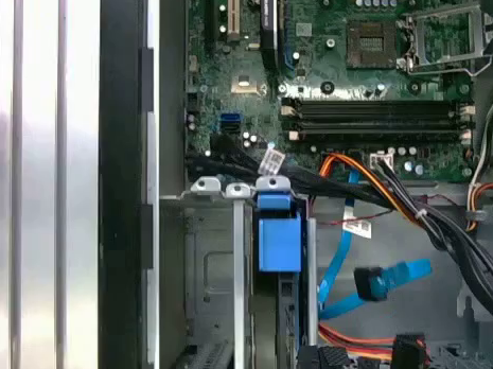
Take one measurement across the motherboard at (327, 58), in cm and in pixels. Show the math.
True size ≈ 24.0 cm
Opposite edges: (188, 55), (472, 63)
Size in the image = √((472 − 188)² + (63 − 55)²) = 284 px
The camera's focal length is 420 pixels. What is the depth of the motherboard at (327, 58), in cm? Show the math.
Depth = focal length × true size / size in the image = 420 × 24.0 / 284 = 35.5 cm
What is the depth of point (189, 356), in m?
0.33
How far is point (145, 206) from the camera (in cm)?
19.8
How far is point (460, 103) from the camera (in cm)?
35.2
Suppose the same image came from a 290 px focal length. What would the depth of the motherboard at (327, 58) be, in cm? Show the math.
Depth = focal length × true size / size in the image = 290 × 24.0 / 284 = 24.5 cm
